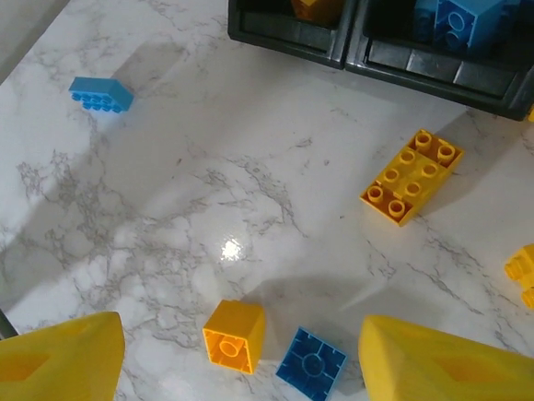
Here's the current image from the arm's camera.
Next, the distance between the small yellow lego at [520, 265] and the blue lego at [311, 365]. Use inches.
5.0 inches
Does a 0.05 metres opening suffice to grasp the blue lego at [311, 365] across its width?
yes
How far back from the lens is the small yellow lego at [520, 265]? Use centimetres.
18.9 centimetres
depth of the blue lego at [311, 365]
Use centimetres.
21.6 centimetres
